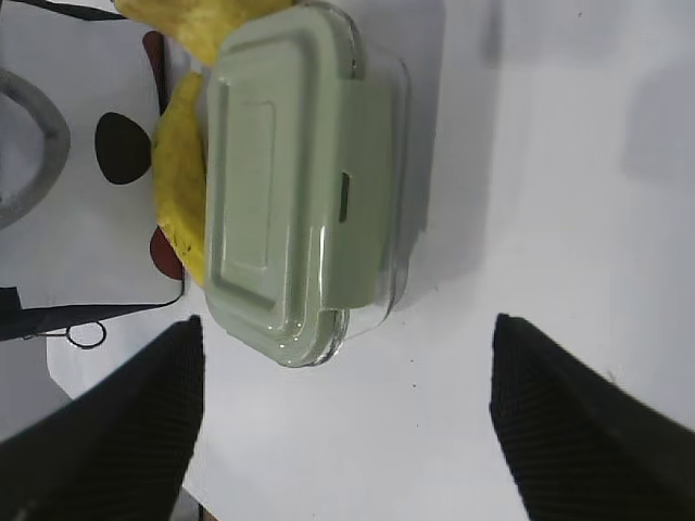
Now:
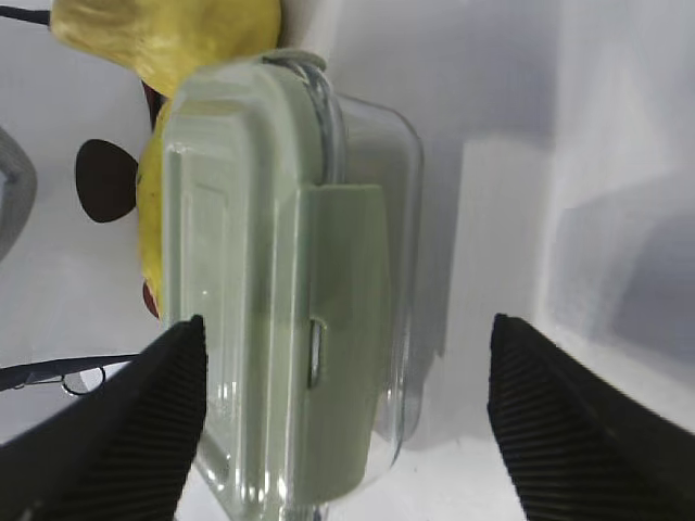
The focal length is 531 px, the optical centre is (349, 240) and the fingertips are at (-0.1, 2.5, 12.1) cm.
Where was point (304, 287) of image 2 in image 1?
[338, 149]
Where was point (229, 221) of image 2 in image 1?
[275, 124]
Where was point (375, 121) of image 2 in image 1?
[379, 59]
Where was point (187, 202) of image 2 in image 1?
[233, 120]
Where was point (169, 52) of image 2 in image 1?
[210, 20]
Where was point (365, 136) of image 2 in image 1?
[373, 68]
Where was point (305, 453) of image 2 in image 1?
[337, 268]
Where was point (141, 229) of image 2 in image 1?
[157, 185]
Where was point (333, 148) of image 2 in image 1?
[361, 56]
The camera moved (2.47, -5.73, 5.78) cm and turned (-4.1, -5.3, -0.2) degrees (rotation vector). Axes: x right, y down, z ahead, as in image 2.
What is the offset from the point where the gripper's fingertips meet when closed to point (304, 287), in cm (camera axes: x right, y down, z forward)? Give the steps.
Same point in image 1: (338, 149)
Lens distortion: small
Corrected for the turn = (338, 149) rotated by (4.1, 5.3, 0.2) degrees = (388, 109)
Shift in y = 109 - 287 = -178 px
Pixels from centre = 109 - 240 = -131 px
Depth = (focal length * move down - pixels from centre * move ahead) / shift = (531 * (-5.73) - (-131) * 5.78) / (-178) = (-3042.63 - (-757.18)) / (-178) = -2285.45 / (-178) = 12.8 cm
Right of the camera = (x - centre x) * depth / focal length = (304 - 349) * 12.8 / 531 = -1.1 cm
Down from the camera = (y - centre y) * depth / focal length = (287 - 240) * 12.8 / 531 = 1.1 cm
From the fingertips = (right, down, depth) - fingertips = (-1.1, 1.1, 12.8) - (-0.1, 2.5, 12.1) = (-1.0, -1.4, 0.7) cm
Between the fingers? maybe
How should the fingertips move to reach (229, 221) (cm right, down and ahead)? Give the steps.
Same point in image 1: (275, 124)
Lens distortion: small
Corrected for the turn = (275, 124) rotated by (4.1, 5.3, 0.2) degrees = (324, 84)
Shift in y = 84 - 221 = -137 px
Pixels from centre = 84 - 240 = -156 px
Depth = (focal length * move down - pixels from centre * move ahead) / shift = (531 * (-5.73) - (-156) * 5.78) / (-137) = (-3042.63 - (-901.68)) / (-137) = -2140.95 / (-137) = 15.6 cm
Right of the camera = (x - centre x) * depth / focal length = (229 - 349) * 15.6 / 531 = -3.5 cm
Down from the camera = (y - centre y) * depth / focal length = (221 - 240) * 15.6 / 531 = -0.6 cm
From the fingertips = (right, down, depth) - fingertips = (-3.5, -0.6, 15.6) - (-0.1, 2.5, 12.1) = (-3.4, -3.1, 3.5) cm
Between the fingers? no
